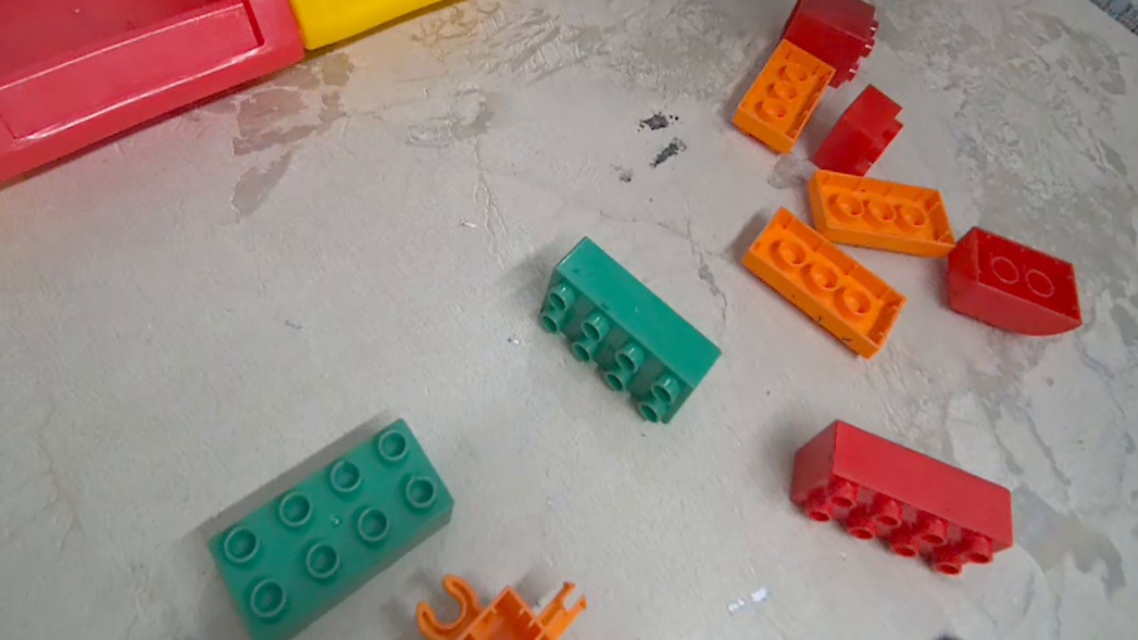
1. A speaker who always confuses left and right asks for 'the right one' of the orange brick at (832,288) and the green brick at (338,528) in this picture. Which do they actually want, the green brick at (338,528) or the orange brick at (832,288)?
The green brick
2. Looking through the camera, which side of the green brick at (338,528) does the orange brick at (832,288) sit on, left or right?
Right
